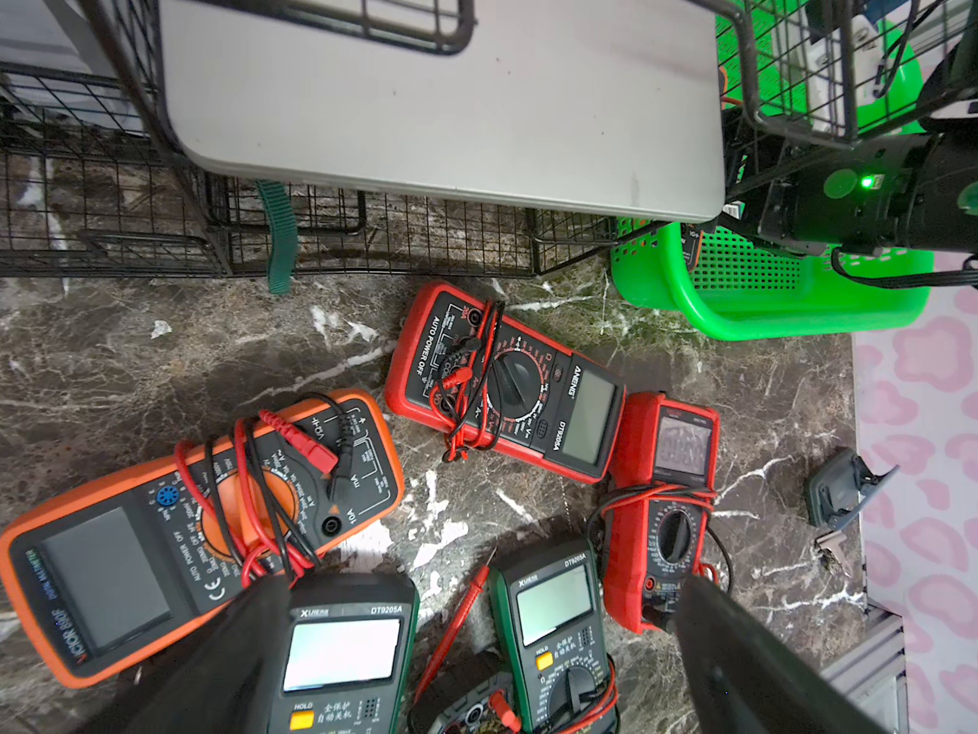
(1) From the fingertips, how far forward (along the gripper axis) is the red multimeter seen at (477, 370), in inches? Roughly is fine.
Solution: 7 inches
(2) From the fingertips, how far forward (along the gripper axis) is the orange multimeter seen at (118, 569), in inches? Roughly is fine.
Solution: 3 inches
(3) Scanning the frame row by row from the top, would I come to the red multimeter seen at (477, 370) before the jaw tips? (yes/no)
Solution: Yes
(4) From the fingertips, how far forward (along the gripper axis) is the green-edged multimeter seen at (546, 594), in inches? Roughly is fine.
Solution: 5 inches
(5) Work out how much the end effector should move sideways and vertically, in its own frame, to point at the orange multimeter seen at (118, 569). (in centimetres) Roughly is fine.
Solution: Left 17 centimetres / down 8 centimetres
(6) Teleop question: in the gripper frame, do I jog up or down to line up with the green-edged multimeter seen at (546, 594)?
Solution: Down
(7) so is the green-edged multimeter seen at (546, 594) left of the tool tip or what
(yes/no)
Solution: No
